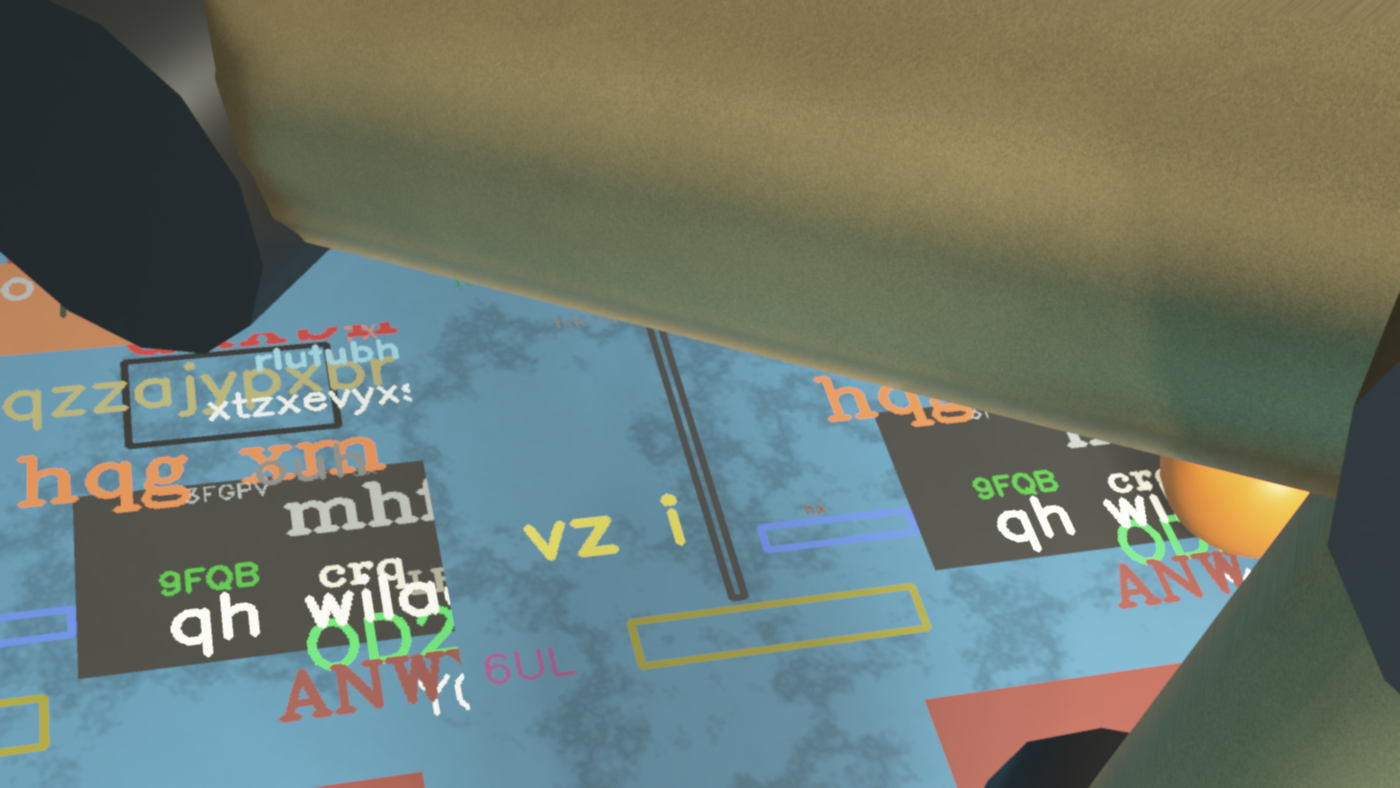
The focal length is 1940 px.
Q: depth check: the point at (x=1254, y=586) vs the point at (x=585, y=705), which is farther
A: The point at (x=585, y=705).
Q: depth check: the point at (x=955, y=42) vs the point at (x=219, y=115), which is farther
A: The point at (x=219, y=115).
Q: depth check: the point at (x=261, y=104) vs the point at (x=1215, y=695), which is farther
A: The point at (x=261, y=104).
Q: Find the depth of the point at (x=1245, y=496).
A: Around 68.3 cm.
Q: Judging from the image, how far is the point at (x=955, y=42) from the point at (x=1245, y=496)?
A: Around 43.0 cm.
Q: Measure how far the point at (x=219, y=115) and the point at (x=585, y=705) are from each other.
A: Around 29.3 cm.
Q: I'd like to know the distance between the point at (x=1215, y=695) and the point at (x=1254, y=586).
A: Around 1.9 cm.
